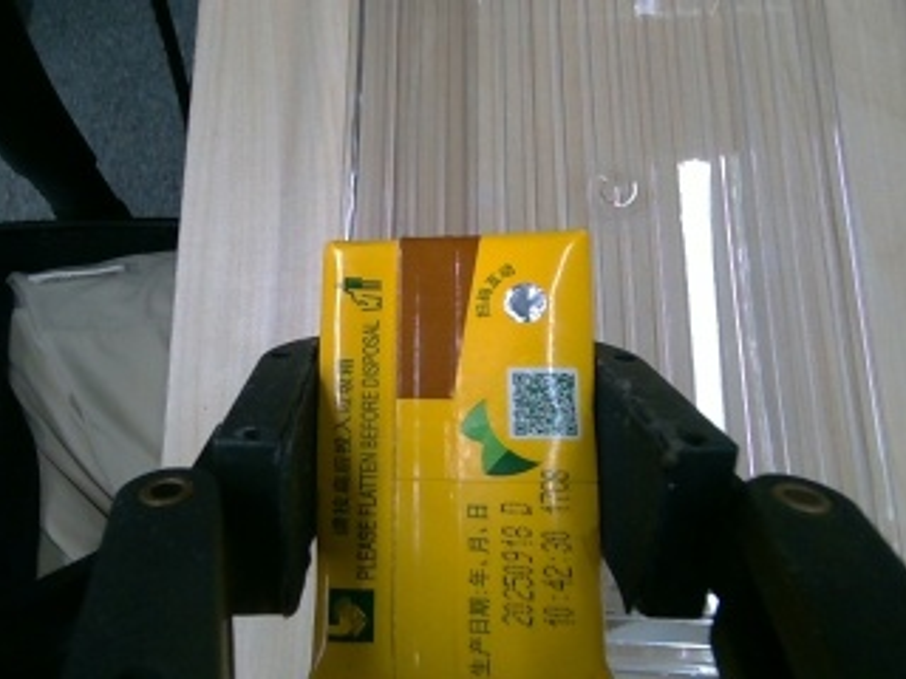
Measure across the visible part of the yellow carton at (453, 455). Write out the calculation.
True size ≈ 3.2 cm
Opposite edges: (321, 455), (593, 455)
Apparent size = 593 − 321 = 272 px
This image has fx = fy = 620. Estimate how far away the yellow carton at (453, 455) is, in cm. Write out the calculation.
Distance = focal length × true size ÷ apparent size = 620 × 3.2 ÷ 272 = 7.3 cm
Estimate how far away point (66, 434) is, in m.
0.300
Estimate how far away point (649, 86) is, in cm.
22.0
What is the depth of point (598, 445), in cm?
7.4
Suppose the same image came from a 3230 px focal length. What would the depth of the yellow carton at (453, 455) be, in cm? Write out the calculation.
Distance = focal length × true size ÷ apparent size = 3230 × 3.2 ÷ 272 = 38.0 cm
